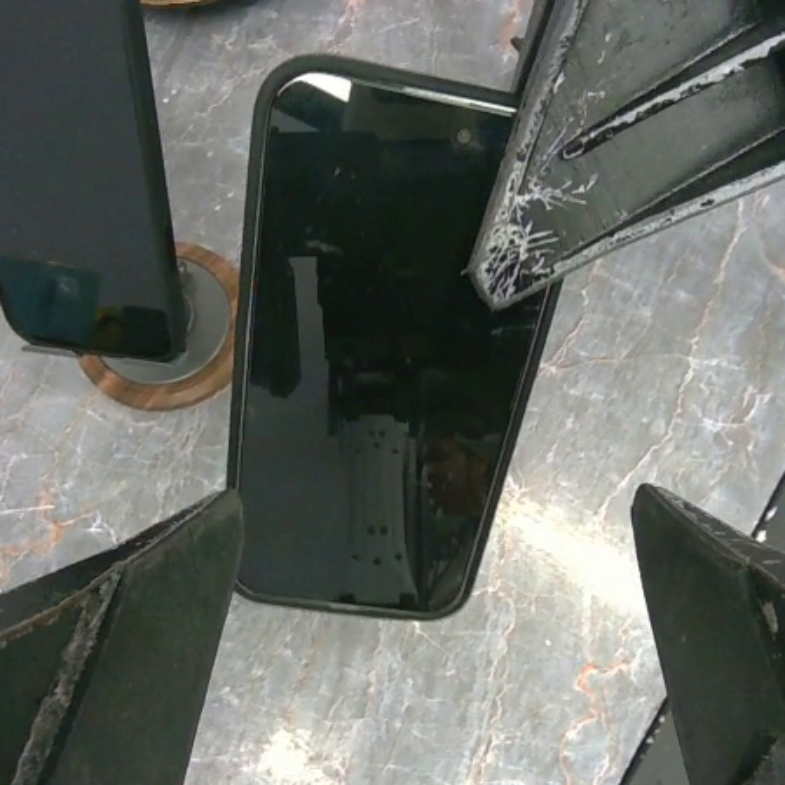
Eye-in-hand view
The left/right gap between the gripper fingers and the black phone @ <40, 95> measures 13.3 centimeters left.
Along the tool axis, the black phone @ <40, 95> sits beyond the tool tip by 14.8 centimeters.
